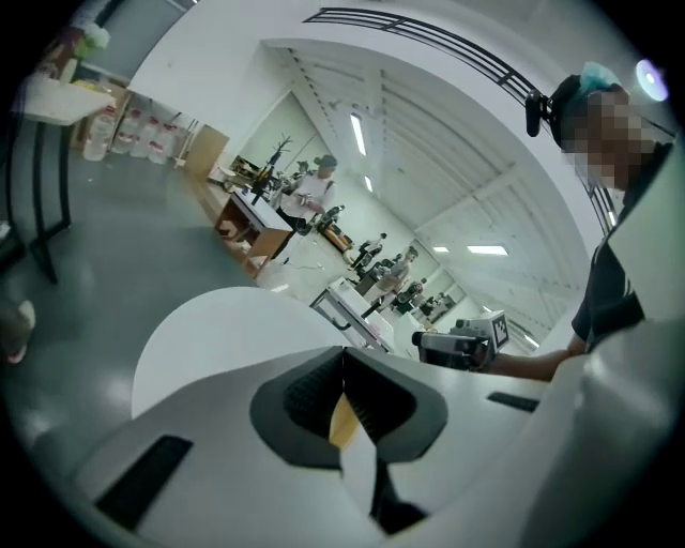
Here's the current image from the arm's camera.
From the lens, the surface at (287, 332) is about 0.340 metres away.
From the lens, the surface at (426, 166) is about 2.432 metres away.
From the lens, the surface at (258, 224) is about 1.255 metres away.
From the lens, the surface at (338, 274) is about 4.103 metres away.
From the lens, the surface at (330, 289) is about 1.166 metres away.
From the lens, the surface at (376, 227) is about 4.807 metres away.
